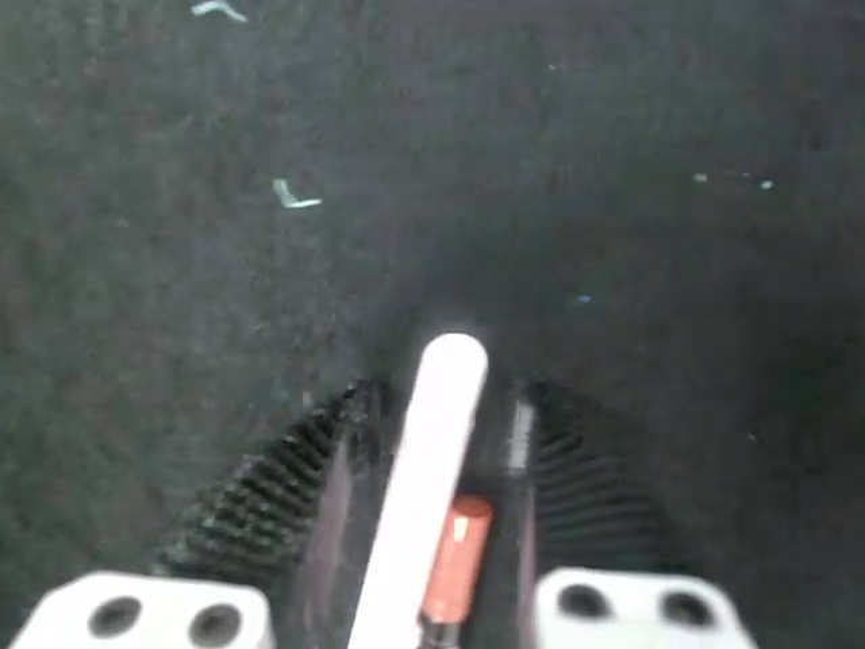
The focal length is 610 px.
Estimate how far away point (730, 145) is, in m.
0.104
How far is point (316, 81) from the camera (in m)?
0.102
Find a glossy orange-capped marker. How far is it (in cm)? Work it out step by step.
Pixel: (449, 598)
Opposite edges: (442, 622), (475, 496)
Apparent size = √((475 − 442)² + (622 − 496)²) = 130 px
True size ≈ 2.8 cm
Distance = focal length × true size ÷ apparent size = 610 × 2.8 ÷ 130 = 13.1 cm
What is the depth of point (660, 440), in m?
0.123
